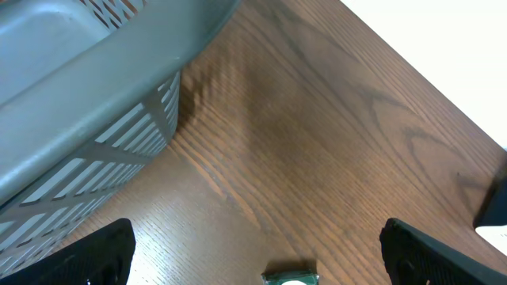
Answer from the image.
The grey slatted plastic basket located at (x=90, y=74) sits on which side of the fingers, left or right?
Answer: left
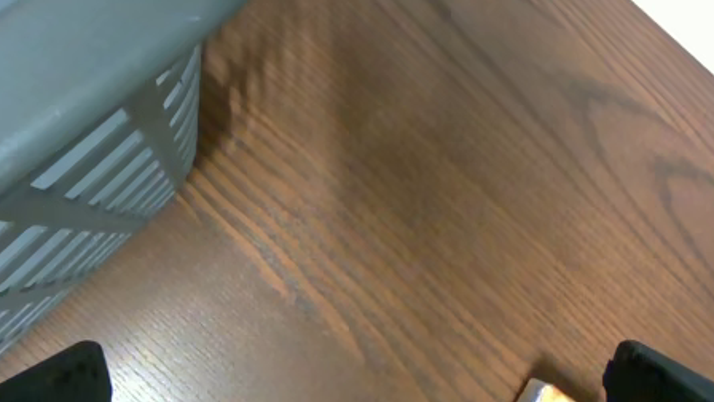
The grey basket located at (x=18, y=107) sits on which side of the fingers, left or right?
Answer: left
